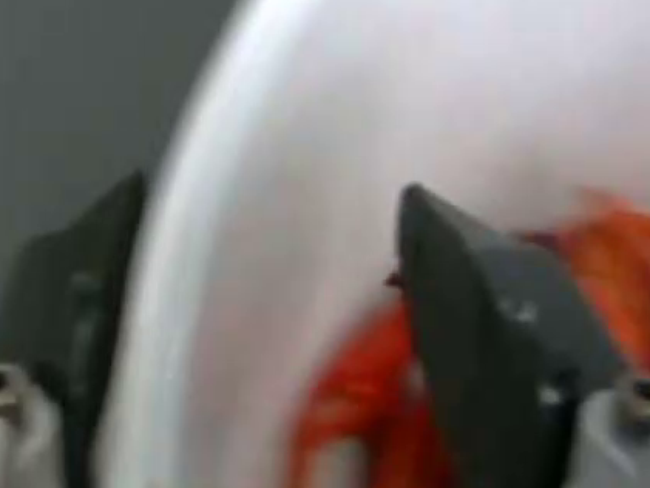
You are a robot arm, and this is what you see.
Prompt: Please verify whether the lens is less than 100 mm from the surface at 619,159. Answer yes or no.
Response: No

Prompt: how far away is the surface at 31,181 from the camera in this shot
Give it in millimetres.
Response: Maybe 212 mm.

Prompt: What's farther from the viewpoint: the surface at 84,320 or the surface at 612,84?
Response: The surface at 612,84 is deeper.

Prompt: How far is the surface at 74,297 away from the surface at 612,84? Give it in millimetres.
Response: approx 144 mm

